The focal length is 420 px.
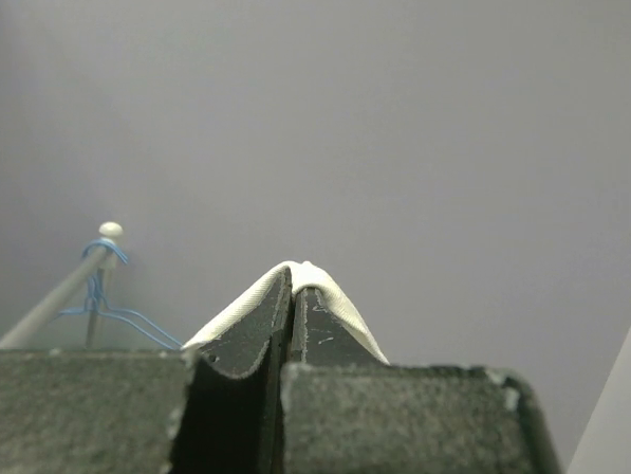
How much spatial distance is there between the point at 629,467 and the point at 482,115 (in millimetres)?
756

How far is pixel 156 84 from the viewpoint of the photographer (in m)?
0.550

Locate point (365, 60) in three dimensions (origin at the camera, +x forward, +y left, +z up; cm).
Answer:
(57.2, -6.9, 24.5)

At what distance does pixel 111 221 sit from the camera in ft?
1.936

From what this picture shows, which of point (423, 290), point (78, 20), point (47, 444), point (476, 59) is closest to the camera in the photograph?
point (47, 444)

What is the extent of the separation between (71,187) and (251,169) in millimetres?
250

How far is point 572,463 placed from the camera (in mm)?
918

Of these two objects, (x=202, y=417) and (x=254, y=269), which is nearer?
(x=202, y=417)

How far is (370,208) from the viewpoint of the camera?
2.137ft

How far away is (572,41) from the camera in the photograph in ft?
1.937

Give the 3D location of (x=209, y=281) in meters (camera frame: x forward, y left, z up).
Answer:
(0.646, 0.165, -0.070)

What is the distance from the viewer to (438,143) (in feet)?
2.050

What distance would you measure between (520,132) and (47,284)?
2.438ft

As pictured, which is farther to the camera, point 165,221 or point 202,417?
point 165,221

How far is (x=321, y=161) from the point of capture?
2.022 ft

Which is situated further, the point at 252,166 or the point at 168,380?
the point at 252,166

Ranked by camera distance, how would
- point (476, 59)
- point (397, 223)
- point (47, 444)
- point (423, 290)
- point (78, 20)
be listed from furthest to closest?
1. point (423, 290)
2. point (397, 223)
3. point (476, 59)
4. point (78, 20)
5. point (47, 444)

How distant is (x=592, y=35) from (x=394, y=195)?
0.362m

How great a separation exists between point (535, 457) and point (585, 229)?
32.12 inches

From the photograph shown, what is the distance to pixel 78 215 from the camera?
0.580m

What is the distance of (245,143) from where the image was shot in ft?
1.944

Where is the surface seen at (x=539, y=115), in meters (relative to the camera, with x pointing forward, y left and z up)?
(0.627, -0.343, 0.185)

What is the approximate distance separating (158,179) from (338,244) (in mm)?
289
